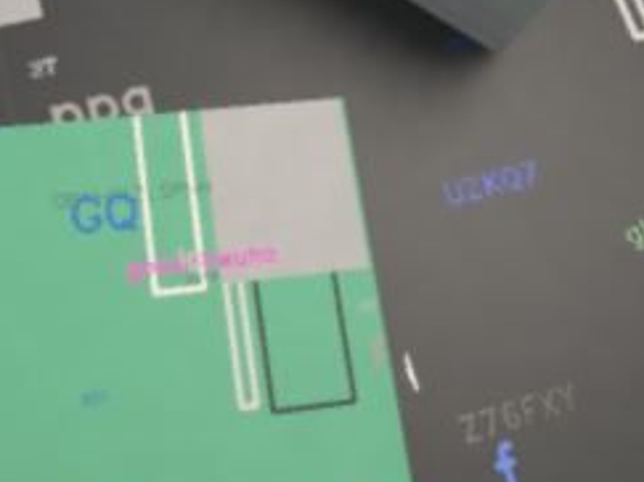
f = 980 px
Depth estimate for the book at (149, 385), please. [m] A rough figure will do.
Approximately 0.27 m.
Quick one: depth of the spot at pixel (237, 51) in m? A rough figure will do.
Approximately 0.31 m.
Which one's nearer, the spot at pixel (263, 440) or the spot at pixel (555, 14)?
The spot at pixel (263, 440).
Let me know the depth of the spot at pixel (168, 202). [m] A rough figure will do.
Approximately 0.28 m.
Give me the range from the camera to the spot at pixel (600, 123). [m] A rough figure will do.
Approximately 0.32 m.
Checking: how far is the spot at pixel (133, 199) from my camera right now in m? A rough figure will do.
Approximately 0.28 m.
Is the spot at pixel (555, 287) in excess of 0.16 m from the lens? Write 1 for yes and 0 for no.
1
